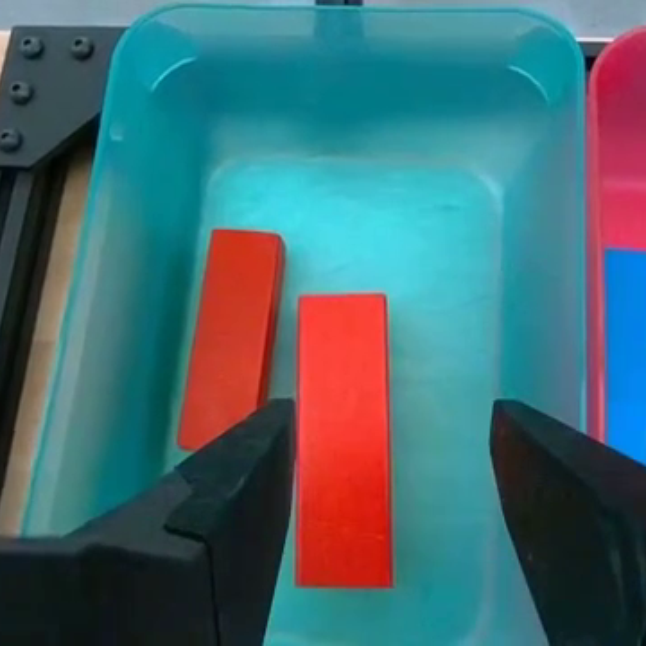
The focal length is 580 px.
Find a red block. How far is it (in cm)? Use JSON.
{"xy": [343, 347], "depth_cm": 18.5}
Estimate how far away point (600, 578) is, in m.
0.068
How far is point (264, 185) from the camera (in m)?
0.221
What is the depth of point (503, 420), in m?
0.098
